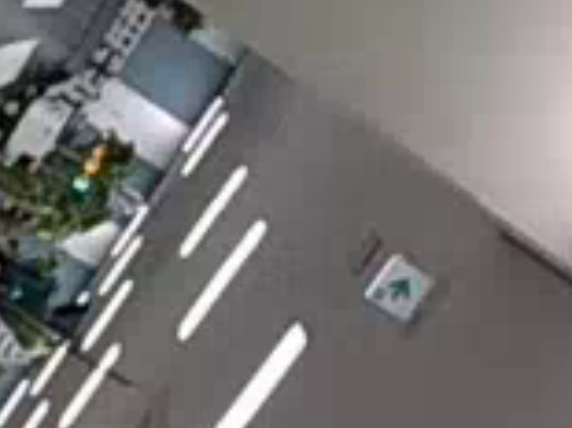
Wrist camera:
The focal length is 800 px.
What is the distance between the camera and pixel (230, 86) in m?
Answer:
8.52 meters
Distance from pixel (60, 182) to pixel (142, 356) in m?
Answer:
2.44 meters
am i right that pixel (511, 5) is further from camera than pixel (142, 356)
Return a boolean.
Answer:
False
i need the depth for pixel (463, 389)
Answer in m.
Answer:
2.90 meters
Is pixel (60, 182) at a shallower depth than pixel (385, 23)? Return a boolean.
Answer:
False
What's the range from the camera to pixel (444, 16) in m?
Answer:
2.25 meters
